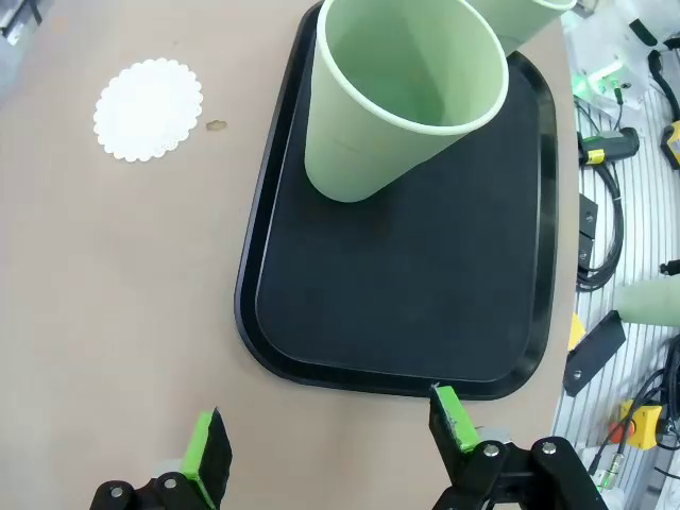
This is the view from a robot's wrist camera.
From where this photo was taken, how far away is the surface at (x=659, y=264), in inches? 21.5 inches
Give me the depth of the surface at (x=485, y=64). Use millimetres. 151 millimetres
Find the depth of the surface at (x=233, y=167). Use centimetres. 27.8 centimetres
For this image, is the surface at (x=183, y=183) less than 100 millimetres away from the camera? no
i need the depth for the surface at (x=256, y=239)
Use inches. 10.6 inches
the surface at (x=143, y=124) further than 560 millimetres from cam no
